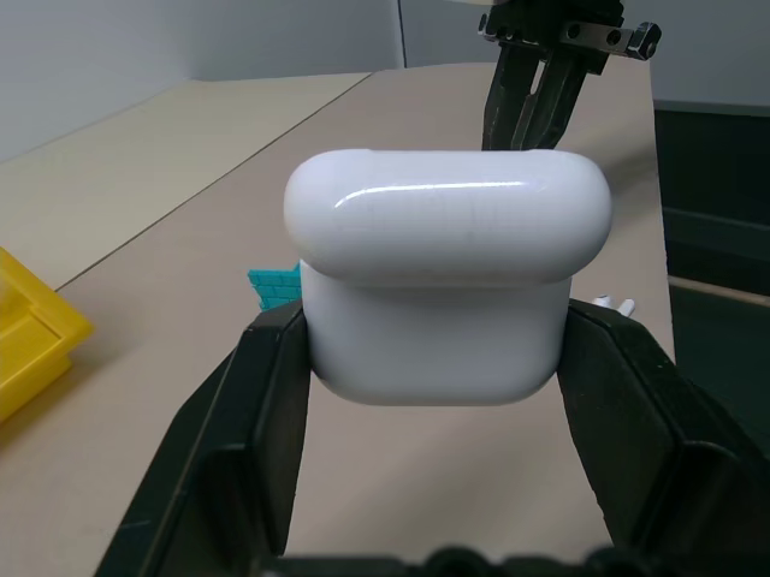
Tell me the distance from the viewpoint to the glossy white rounded case at column 449, row 283. 7 centimetres
how wide the glossy white rounded case at column 449, row 283 is? 5 centimetres
